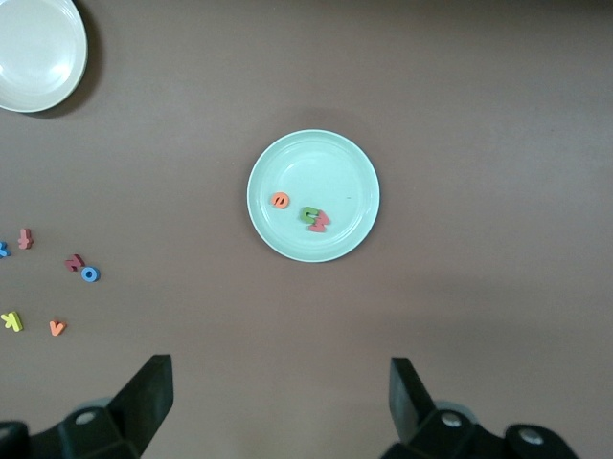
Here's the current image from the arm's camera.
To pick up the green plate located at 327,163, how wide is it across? About 199 mm.
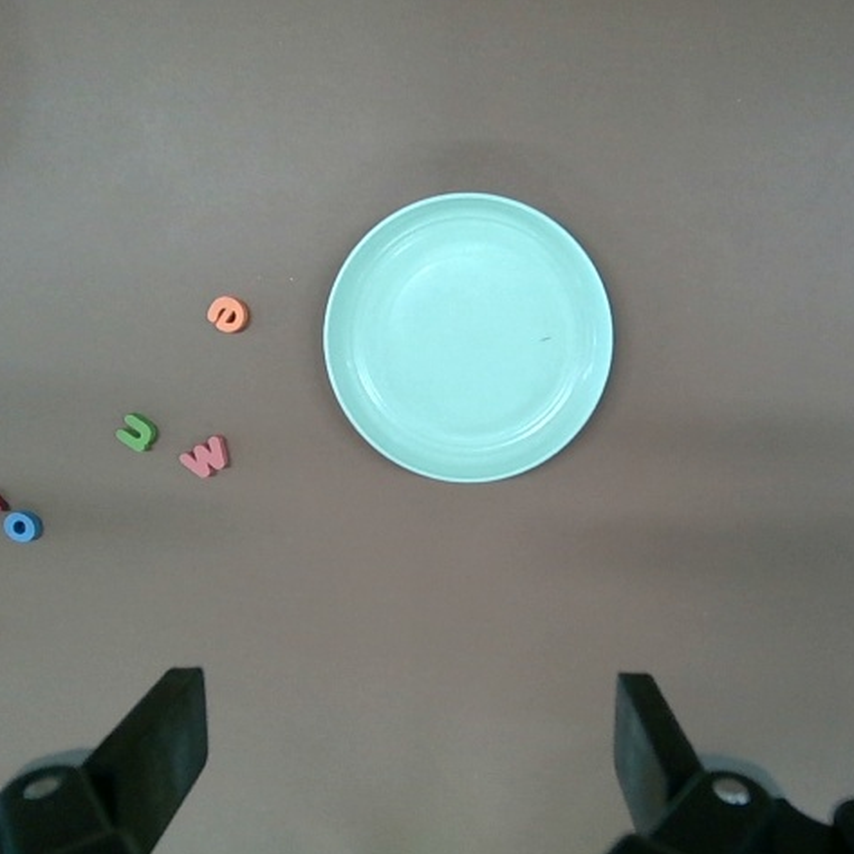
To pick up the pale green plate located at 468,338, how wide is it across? About 199 mm.
